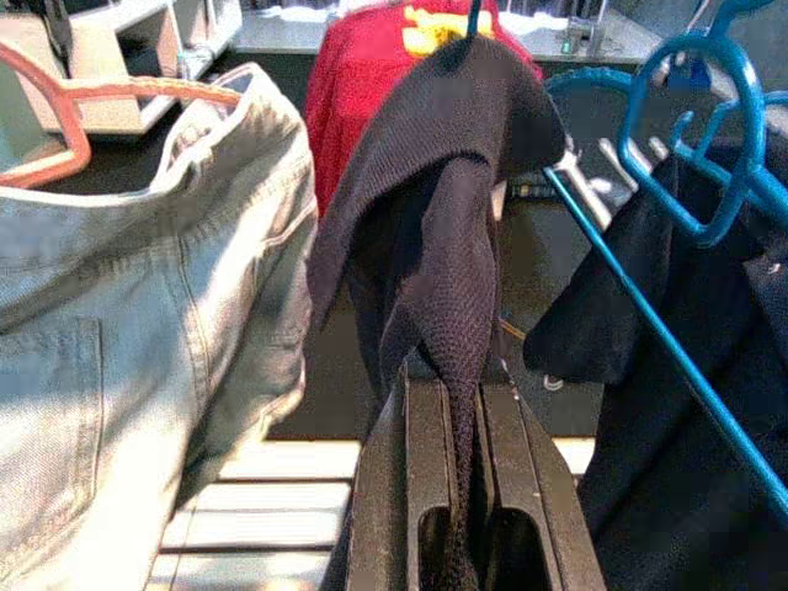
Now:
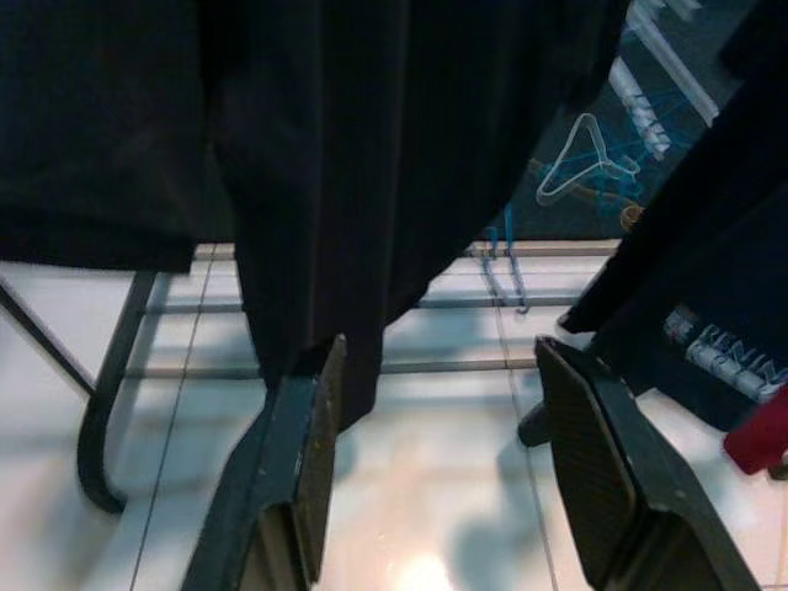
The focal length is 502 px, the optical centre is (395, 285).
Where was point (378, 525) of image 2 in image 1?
out of view
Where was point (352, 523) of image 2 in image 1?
out of view
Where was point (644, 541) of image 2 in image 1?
on the gripper
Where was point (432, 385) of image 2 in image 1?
out of view
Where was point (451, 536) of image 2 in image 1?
out of view
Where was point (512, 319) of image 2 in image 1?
hidden
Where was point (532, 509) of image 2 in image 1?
out of view
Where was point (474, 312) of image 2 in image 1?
hidden
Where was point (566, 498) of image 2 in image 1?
on the gripper
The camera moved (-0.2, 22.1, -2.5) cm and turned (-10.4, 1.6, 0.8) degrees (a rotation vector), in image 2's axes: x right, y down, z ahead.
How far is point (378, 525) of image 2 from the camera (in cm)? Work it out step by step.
Same point in image 1: out of view, so can't triangulate
Depth ≈ 64.3 cm
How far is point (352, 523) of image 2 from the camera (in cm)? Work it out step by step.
Same point in image 1: out of view, so can't triangulate
Depth ≈ 64.3 cm
